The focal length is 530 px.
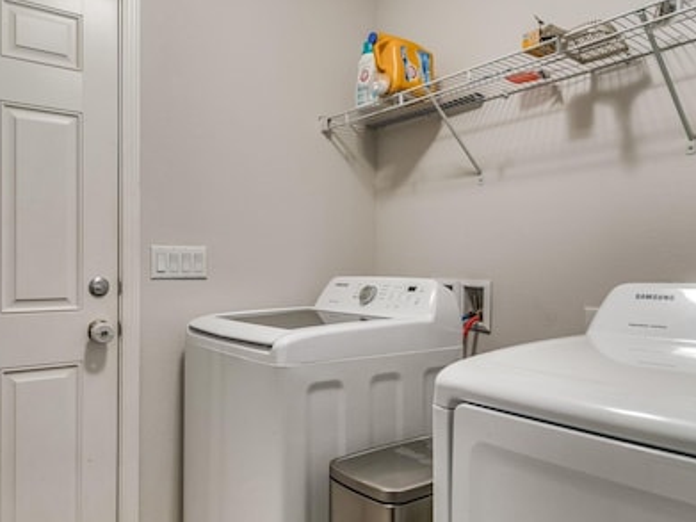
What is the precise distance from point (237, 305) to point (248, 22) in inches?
41.2

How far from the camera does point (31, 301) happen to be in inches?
62.2

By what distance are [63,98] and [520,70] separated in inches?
54.4

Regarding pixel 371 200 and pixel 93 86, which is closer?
pixel 93 86

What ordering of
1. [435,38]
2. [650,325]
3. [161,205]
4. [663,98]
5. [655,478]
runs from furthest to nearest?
[435,38] > [161,205] > [663,98] > [650,325] > [655,478]

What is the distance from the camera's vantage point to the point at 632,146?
1.53 meters

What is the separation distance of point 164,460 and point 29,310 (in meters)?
0.65

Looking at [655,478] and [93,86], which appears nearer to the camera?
[655,478]

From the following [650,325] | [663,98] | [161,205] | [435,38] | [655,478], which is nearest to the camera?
[655,478]

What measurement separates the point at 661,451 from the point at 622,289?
76 cm

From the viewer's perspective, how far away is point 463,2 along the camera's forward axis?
203cm

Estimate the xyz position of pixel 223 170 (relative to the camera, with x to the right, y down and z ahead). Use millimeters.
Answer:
(-448, -322, 1939)

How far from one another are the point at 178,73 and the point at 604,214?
4.73 ft

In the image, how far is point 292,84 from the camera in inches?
84.4

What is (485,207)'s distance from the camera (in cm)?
191

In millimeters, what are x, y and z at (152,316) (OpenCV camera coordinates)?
(-651, 187, 1764)

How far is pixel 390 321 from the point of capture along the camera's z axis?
4.87 feet

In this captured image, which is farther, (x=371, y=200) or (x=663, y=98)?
(x=371, y=200)

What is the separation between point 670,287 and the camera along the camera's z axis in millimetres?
1221

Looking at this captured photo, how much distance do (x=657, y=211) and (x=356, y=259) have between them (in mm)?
1168

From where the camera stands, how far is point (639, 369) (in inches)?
33.8

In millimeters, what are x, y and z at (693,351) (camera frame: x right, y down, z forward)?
(668, 178, 1030)

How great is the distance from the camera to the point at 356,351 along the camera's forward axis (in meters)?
1.38
